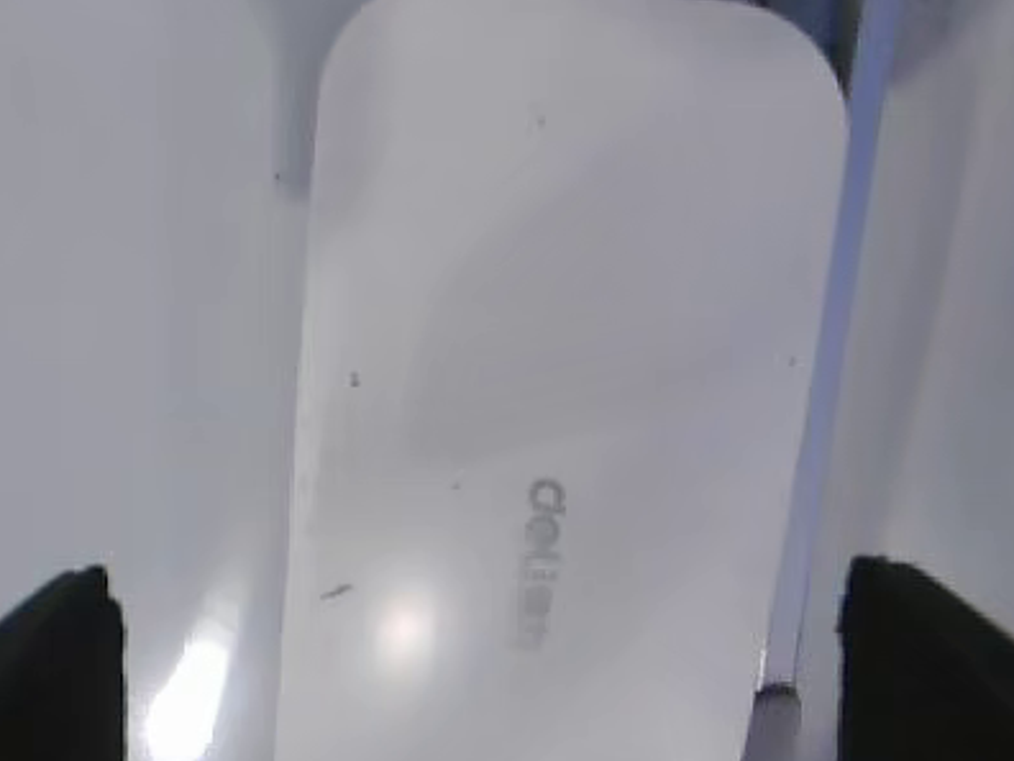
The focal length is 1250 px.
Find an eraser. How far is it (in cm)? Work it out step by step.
Pixel: (546, 454)
Edges: (297, 446), (789, 495)
Apparent size = √((789 − 297)² + (495 − 446)²) = 494 px
Actual size ≈ 6.2 cm
Distance = focal length × actual size ÷ apparent size = 1250 × 6.2 ÷ 494 = 15.7 cm
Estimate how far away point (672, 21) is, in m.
0.151
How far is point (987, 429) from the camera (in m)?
0.200
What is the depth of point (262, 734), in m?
0.208
